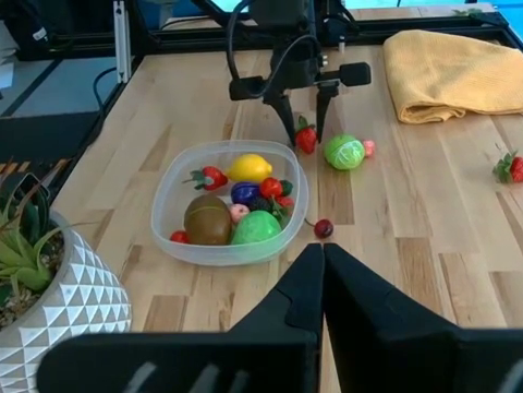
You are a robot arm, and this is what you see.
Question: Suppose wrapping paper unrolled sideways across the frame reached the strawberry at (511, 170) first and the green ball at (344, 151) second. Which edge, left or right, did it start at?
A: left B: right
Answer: B

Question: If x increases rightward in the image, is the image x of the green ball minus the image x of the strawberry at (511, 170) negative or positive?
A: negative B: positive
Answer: A

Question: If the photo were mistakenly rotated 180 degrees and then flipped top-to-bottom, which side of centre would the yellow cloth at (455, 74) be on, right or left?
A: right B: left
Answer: B

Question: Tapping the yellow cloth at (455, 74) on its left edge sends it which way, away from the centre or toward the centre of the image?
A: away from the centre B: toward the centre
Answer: A

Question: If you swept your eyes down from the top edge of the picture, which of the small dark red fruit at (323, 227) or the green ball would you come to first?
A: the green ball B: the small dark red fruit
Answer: A

